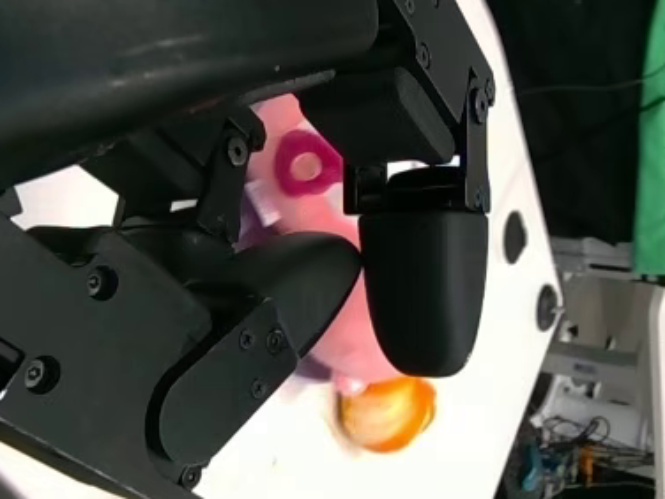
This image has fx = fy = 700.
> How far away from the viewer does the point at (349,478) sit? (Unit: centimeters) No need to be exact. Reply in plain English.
In camera coordinates, the point at (349,478) has a depth of 52 cm.
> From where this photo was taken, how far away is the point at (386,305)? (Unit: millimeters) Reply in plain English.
The distance between the lens and the point at (386,305) is 141 mm.
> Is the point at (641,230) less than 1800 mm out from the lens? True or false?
True
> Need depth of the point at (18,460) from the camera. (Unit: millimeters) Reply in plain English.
The z-distance from the camera to the point at (18,460) is 304 mm.
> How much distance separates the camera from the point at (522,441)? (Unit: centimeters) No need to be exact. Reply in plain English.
The distance between the lens and the point at (522,441) is 138 cm.
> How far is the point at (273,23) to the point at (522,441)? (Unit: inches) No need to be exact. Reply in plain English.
The point at (273,23) and the point at (522,441) are 56 in apart.
